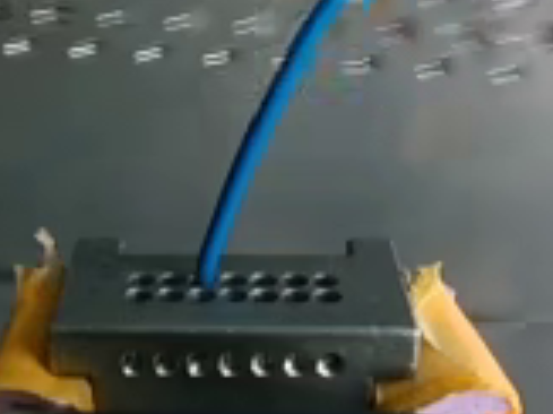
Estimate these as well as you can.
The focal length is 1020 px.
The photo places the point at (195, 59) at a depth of 28.9 centimetres.
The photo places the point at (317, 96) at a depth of 28.7 centimetres.
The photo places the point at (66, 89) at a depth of 29.5 centimetres.
